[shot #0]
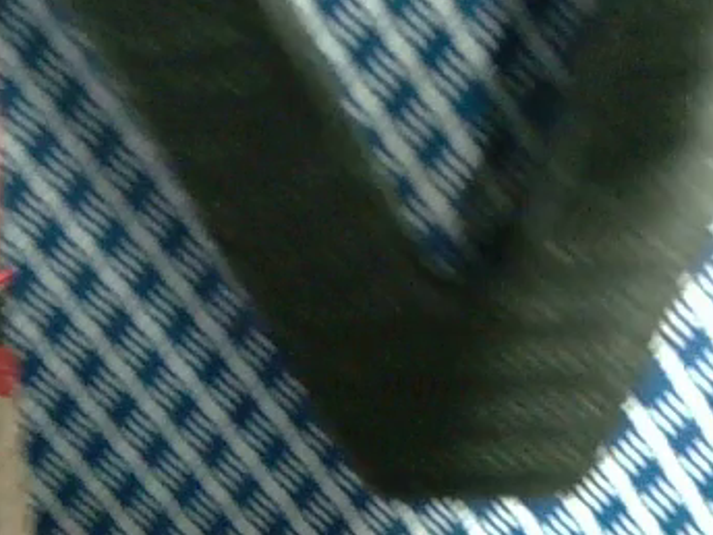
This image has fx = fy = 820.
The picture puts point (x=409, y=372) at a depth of 45 millimetres.
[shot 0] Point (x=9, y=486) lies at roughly 284 millimetres from the camera.
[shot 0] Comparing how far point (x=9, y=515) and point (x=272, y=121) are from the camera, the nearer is point (x=272, y=121).
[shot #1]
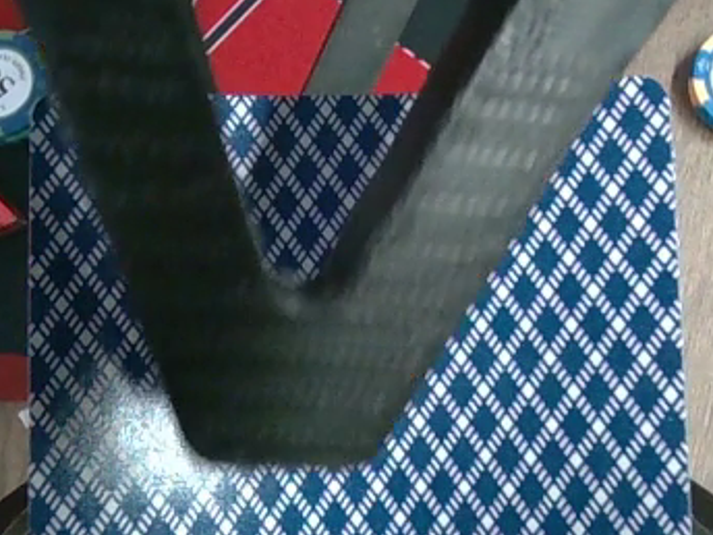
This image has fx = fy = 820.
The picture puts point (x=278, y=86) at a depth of 292 millimetres.
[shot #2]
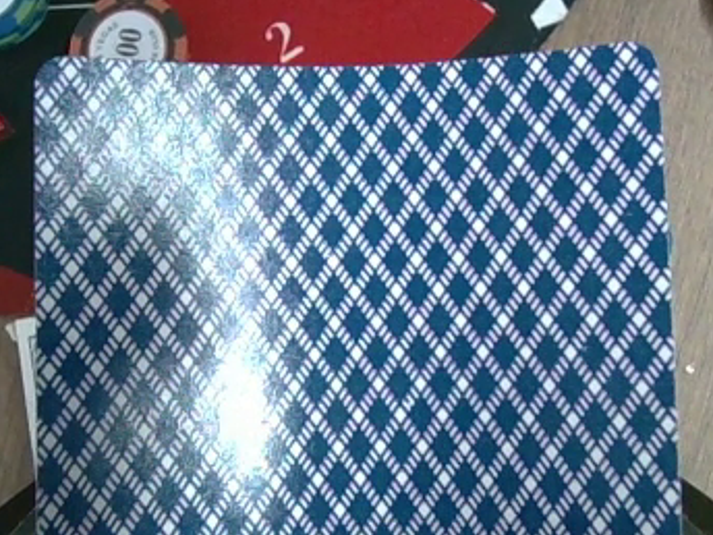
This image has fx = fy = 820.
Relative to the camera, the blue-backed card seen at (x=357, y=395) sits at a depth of 76 millimetres.
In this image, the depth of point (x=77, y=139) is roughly 74 millimetres.
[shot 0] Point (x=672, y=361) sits 50 millimetres from the camera.
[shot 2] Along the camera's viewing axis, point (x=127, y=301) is 75 millimetres out.
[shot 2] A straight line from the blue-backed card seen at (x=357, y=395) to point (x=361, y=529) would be 12 millimetres long.
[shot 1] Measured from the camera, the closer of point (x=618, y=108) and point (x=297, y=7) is point (x=618, y=108).
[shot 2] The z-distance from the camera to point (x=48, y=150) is 74 millimetres.
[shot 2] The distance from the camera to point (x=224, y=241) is 76 millimetres.
